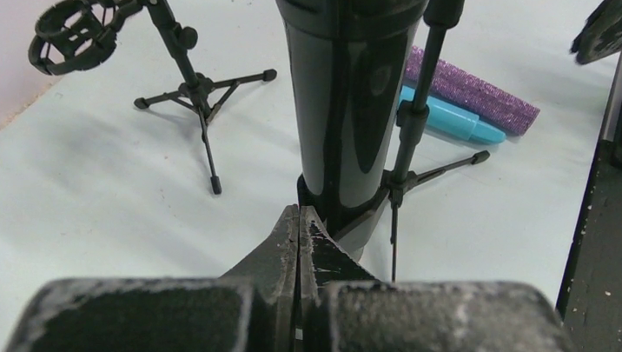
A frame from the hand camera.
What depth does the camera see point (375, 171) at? Approximately 15.2 centimeters
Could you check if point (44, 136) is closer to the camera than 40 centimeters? No
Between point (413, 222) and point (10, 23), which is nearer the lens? Point (413, 222)
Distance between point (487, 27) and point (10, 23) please Approximately 67.5 centimeters
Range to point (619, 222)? Approximately 39.2 centimeters
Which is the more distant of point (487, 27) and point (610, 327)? Point (487, 27)
